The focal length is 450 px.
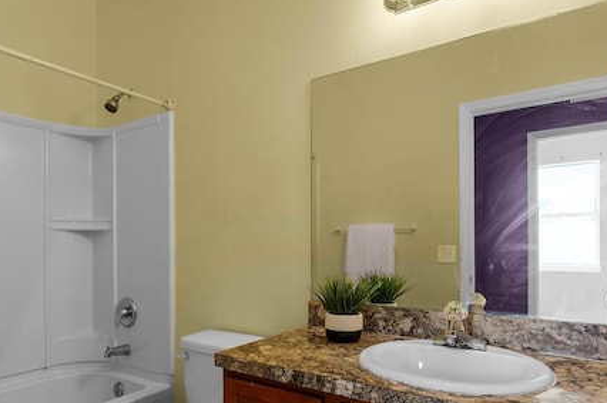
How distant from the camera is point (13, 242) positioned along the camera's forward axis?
2.29 meters

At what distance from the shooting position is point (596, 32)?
1344 millimetres

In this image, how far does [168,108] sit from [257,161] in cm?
67

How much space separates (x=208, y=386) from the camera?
186cm

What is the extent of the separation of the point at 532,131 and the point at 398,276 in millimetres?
631

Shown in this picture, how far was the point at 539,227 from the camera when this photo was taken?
54.9 inches

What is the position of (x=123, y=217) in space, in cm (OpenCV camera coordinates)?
(-106, 9, 255)

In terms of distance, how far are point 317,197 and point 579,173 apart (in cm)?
88

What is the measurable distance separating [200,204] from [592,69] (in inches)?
65.1

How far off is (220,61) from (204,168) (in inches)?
20.6

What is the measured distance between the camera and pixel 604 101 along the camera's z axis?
1315 millimetres

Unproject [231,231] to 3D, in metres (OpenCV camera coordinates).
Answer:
(-0.34, 0.14, 2.10)

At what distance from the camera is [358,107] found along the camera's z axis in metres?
1.74

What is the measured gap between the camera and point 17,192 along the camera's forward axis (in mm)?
2333

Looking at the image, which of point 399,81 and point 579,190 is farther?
point 399,81

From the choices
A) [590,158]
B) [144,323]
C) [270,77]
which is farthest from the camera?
[144,323]

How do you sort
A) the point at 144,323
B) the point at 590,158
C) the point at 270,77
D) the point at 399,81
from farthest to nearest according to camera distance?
1. the point at 144,323
2. the point at 270,77
3. the point at 399,81
4. the point at 590,158

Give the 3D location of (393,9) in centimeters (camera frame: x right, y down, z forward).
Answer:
(32, -69, 167)

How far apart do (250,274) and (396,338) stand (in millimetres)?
759

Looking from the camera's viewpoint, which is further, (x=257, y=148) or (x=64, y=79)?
(x=64, y=79)

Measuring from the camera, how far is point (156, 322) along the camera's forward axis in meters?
2.34

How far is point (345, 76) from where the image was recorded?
5.82 ft

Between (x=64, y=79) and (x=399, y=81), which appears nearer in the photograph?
(x=399, y=81)
